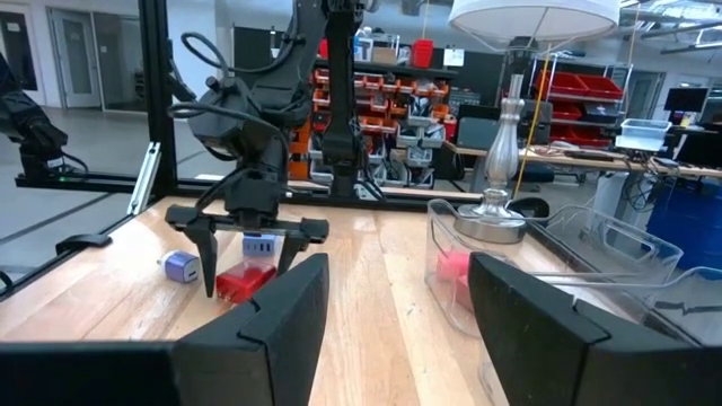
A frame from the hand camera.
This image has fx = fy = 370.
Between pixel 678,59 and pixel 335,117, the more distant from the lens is pixel 678,59.
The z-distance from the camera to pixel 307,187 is 81 cm.
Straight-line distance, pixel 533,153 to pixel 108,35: 540 cm.
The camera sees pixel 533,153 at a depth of 226 cm.
